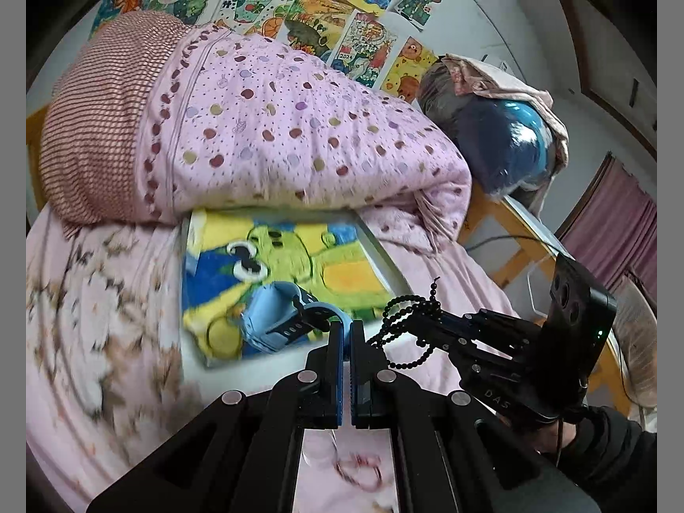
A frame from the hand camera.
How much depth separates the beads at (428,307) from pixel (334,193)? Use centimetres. Roughly 18.9cm.
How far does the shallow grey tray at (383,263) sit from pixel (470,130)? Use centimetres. About 43.9cm.
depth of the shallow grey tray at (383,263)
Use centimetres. That's 46.6cm.
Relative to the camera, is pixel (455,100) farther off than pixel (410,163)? yes
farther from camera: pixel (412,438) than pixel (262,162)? no
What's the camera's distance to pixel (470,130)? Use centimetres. Pixel (470,130) sits about 50.1cm away.
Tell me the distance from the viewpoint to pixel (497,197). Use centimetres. Its depth is about 51.4cm.
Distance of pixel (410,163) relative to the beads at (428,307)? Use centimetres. Somewhere around 29.4cm.
